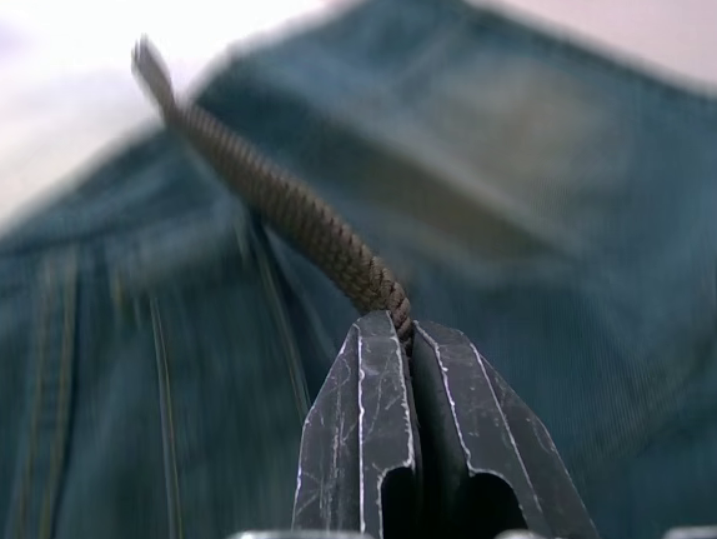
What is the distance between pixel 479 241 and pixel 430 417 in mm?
137

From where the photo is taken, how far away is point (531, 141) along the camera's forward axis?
23.6cm

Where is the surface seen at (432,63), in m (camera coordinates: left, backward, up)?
(-0.044, -0.282, 0.120)

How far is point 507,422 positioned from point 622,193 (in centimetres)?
17.8

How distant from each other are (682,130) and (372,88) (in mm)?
158

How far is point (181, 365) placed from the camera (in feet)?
0.575

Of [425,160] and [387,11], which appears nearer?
[425,160]

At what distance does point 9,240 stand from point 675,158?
0.298 meters

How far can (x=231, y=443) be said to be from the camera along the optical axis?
160 mm

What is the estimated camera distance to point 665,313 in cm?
16.9

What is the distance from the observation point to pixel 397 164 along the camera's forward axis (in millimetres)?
224

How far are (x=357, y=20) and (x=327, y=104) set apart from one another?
0.094 metres

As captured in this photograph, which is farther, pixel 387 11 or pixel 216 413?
pixel 387 11

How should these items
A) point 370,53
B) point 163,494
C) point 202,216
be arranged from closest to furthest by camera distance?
point 163,494 < point 202,216 < point 370,53

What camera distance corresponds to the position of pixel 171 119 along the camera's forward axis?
234 millimetres

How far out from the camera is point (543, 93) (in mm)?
267

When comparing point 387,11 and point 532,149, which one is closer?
point 532,149

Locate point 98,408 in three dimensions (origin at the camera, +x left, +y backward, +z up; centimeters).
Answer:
(8.9, -16.7, -4.7)

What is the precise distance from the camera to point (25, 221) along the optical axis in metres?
0.215

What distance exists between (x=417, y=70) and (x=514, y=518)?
263 mm

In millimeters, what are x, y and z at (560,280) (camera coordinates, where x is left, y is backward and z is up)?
(-77, -182, -4)

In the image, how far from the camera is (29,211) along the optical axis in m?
0.219

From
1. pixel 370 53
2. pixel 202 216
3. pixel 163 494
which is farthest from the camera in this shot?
pixel 370 53
